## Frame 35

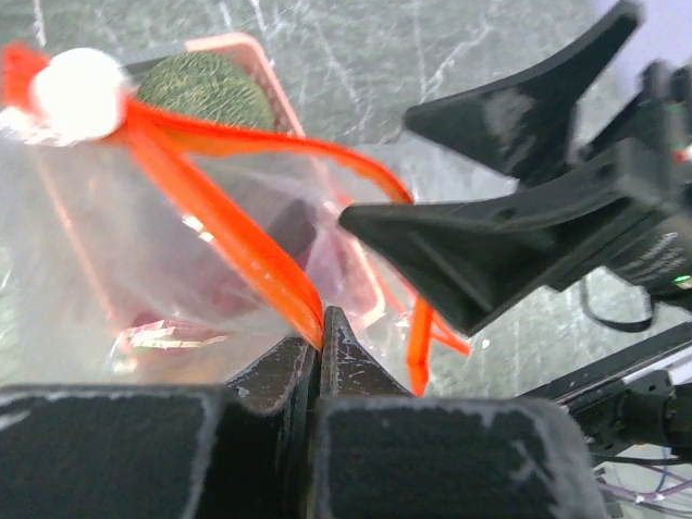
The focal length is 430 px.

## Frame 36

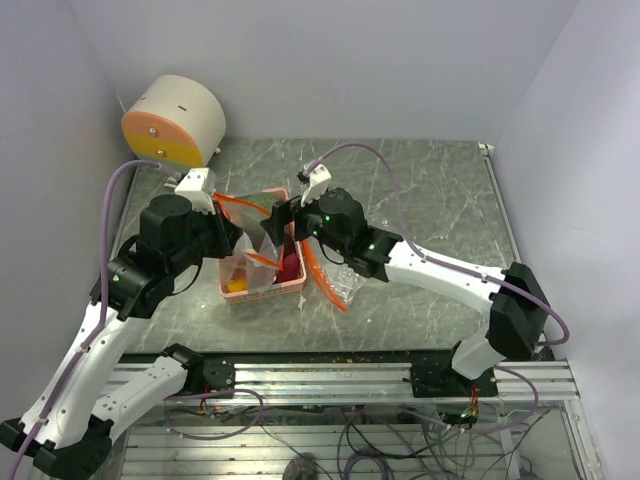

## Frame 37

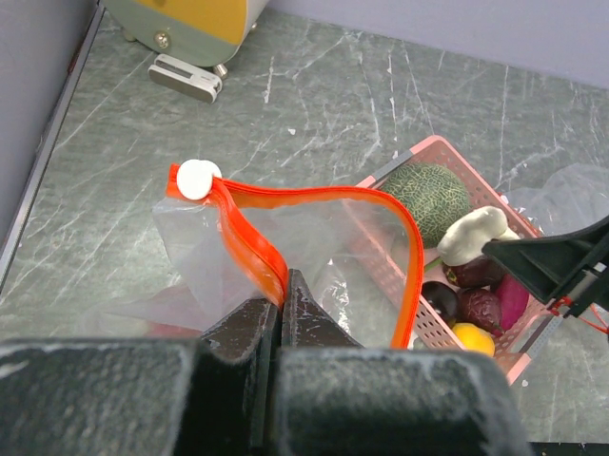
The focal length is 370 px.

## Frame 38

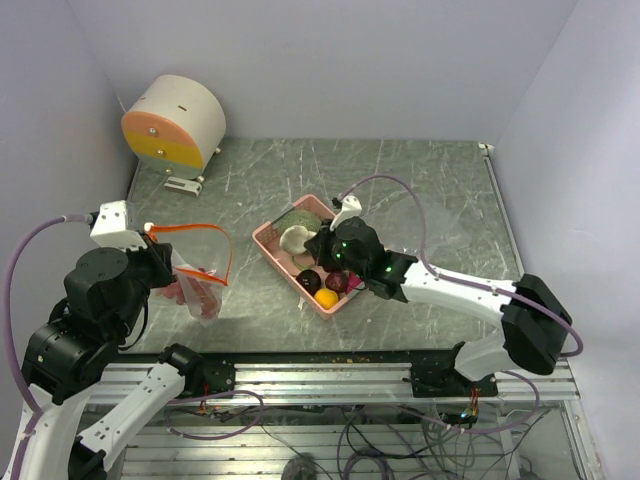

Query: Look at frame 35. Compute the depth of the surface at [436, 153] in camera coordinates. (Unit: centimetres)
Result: 55.1 centimetres
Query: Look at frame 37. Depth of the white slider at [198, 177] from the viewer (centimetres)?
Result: 14.7 centimetres
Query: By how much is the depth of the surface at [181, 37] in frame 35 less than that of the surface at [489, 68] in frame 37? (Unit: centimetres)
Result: 30.4 centimetres
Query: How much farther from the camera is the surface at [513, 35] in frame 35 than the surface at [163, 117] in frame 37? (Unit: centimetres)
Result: 10.4 centimetres
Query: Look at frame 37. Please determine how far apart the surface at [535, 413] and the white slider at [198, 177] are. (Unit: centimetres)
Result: 57.6 centimetres
